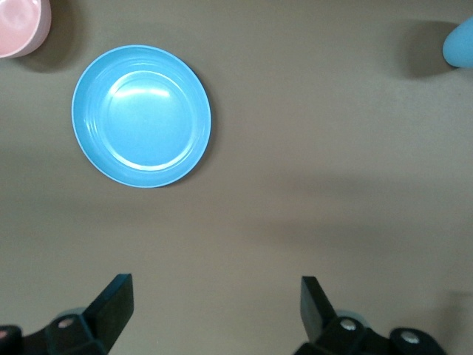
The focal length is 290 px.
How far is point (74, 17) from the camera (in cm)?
40.0
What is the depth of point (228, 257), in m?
0.476
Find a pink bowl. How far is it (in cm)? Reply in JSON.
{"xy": [18, 26], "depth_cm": 39.2}
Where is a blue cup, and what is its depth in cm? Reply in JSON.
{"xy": [460, 41], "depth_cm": 36.7}
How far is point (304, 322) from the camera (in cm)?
13.9
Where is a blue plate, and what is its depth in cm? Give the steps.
Position in the image: (141, 117)
Edge pixels: (141, 45), (141, 187)
Apparent size = 187 - 45 = 142 px
Actual size ~ 20.1 cm
Distance = focal length * actual size / apparent size = 290 * 20.1 / 142 = 41.0 cm
